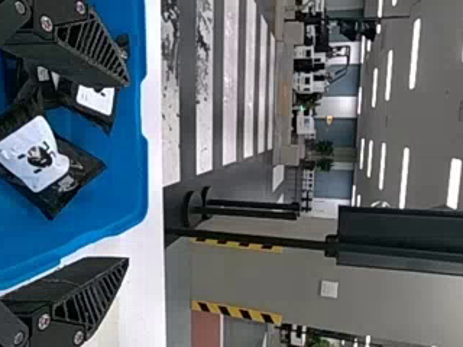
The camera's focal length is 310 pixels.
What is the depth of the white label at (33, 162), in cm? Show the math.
True span ≈ 6.1 cm
Edges: (14, 133), (48, 185)
Span in the image = √((48 - 14)² + (185 - 133)²) = 62 px
Depth = focal length · true span / span in the image = 310 · 6.1 / 62 = 30.5 cm
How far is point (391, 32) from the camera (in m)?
7.603
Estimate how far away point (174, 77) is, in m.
2.268
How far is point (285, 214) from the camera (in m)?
2.515
